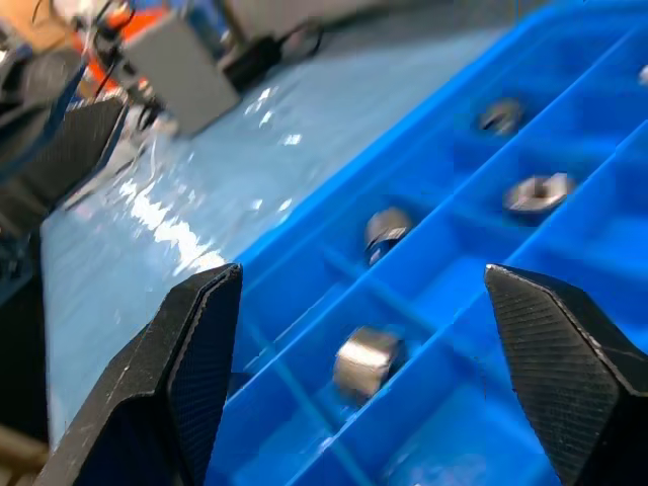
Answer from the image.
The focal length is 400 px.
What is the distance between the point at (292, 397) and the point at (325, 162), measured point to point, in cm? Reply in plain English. The segment joining the point at (292, 397) and the point at (325, 162) has a length of 23.9 centimeters.
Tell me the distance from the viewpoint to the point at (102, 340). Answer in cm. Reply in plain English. The point at (102, 340) appears at a camera distance of 33.5 centimeters.
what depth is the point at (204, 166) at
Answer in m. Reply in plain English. From the lens, the point at (204, 166) is about 0.531 meters away.
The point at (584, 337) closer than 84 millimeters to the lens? Yes.
